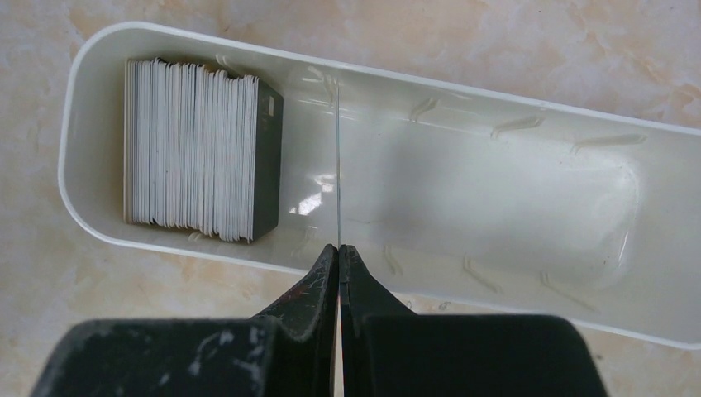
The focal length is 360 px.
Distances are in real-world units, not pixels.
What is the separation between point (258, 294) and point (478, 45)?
22.5 cm

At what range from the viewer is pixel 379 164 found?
241 mm

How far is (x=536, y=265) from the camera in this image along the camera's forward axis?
0.248 m

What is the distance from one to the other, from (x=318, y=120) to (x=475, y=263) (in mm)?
146

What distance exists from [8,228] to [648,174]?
444 millimetres

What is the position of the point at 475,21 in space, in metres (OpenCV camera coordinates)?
(0.082, -0.118, 0.234)

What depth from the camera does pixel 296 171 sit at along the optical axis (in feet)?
0.792

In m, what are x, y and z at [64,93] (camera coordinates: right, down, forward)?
(-0.193, -0.073, 0.238)

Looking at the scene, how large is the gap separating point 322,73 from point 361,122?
2.43 inches

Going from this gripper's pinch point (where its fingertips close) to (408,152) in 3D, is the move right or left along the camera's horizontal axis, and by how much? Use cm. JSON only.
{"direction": "right", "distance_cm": 4.3}

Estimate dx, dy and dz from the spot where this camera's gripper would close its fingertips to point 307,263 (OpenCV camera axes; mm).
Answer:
(-18, 12, 36)

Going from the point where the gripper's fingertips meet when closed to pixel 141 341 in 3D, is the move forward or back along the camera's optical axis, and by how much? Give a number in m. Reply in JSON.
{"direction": "back", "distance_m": 0.117}

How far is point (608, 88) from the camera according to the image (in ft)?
0.778

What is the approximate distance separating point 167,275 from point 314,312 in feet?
0.690

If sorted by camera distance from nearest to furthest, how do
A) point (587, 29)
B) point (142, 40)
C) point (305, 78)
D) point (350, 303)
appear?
point (350, 303) → point (142, 40) → point (305, 78) → point (587, 29)

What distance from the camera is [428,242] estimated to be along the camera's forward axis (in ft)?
0.807

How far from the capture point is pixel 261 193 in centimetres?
20.0

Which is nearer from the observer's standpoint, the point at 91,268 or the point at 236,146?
the point at 236,146

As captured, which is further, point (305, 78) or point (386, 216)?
point (386, 216)

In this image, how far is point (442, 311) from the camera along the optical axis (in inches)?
9.92

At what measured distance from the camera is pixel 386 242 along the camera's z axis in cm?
24.6

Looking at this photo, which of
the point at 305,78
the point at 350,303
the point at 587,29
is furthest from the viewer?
the point at 587,29

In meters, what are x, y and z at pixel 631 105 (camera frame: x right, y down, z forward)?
(0.189, -0.064, 0.238)

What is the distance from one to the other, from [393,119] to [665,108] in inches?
7.25

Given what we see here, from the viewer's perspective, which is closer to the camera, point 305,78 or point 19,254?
point 305,78

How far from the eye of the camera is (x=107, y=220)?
176mm

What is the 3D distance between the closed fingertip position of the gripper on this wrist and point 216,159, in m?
0.086
